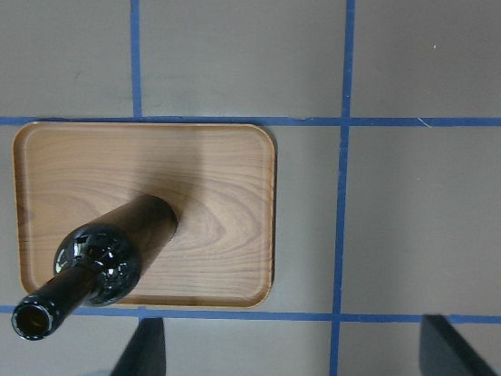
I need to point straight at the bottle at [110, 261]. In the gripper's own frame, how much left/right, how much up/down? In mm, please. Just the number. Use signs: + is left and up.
(132, -31)
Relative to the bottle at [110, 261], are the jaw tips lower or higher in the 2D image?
lower
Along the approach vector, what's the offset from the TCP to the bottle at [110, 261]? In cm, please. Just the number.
17.6
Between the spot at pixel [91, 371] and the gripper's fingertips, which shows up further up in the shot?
the gripper's fingertips
